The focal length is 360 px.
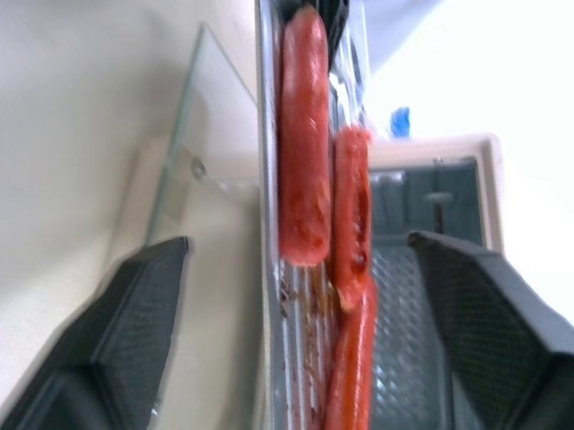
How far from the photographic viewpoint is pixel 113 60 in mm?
179

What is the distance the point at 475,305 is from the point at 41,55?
0.18 metres

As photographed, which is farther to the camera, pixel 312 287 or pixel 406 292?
pixel 406 292

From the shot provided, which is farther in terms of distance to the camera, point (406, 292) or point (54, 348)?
point (406, 292)

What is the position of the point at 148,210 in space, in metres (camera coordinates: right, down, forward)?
(-0.073, -0.002, 0.192)

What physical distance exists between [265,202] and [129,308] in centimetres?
5.7

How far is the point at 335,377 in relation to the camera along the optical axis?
161mm

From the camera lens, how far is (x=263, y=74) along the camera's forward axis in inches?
4.57

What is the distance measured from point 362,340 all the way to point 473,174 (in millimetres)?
152

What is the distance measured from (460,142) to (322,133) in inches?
6.67

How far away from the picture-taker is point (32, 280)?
0.13 metres

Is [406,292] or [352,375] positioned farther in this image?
[406,292]

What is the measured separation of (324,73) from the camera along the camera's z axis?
0.13 metres

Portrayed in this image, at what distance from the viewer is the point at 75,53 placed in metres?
0.16

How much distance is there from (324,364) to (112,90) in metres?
0.17

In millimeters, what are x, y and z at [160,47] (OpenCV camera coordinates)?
(-75, -102, 215)

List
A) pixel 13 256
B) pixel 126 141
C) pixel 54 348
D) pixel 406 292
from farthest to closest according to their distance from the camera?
1. pixel 406 292
2. pixel 126 141
3. pixel 13 256
4. pixel 54 348

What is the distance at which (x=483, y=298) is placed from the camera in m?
0.07

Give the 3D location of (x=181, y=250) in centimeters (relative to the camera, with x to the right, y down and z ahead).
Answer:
(-2.8, 1.0, 9.9)

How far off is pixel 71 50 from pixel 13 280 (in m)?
0.10

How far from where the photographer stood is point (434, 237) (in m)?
0.09

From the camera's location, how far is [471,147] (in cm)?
24.3

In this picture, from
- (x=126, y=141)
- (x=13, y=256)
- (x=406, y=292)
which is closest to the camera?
(x=13, y=256)
